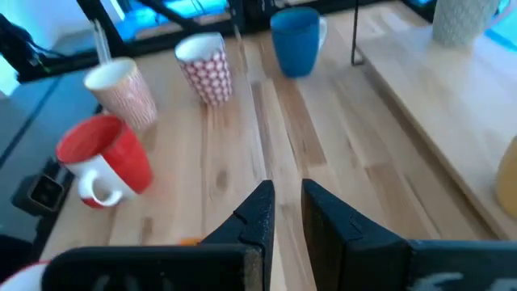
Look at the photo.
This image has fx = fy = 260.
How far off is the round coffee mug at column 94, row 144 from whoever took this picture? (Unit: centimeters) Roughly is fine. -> About 37 centimeters from the camera.
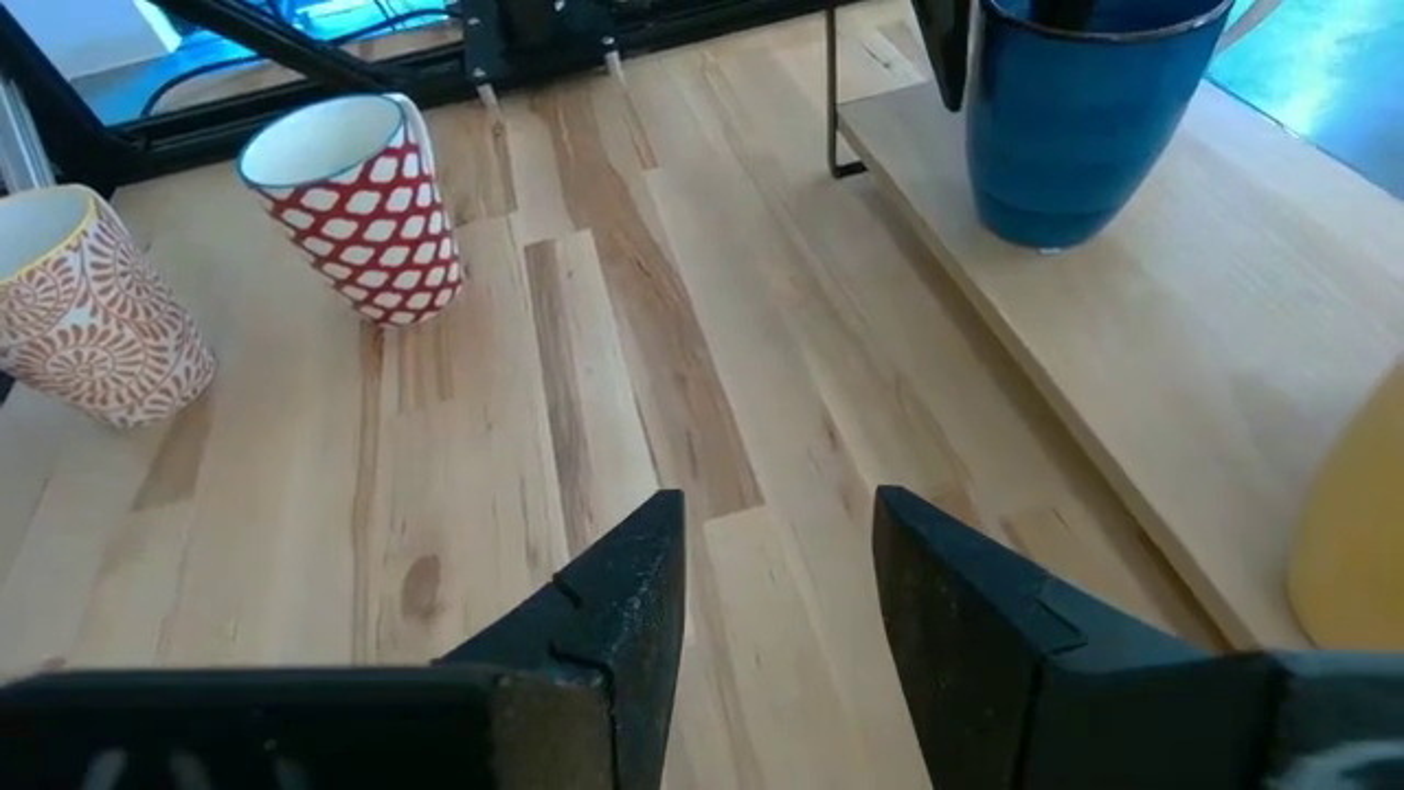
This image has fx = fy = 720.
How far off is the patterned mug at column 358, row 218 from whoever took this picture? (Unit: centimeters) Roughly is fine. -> About 35 centimeters from the camera.
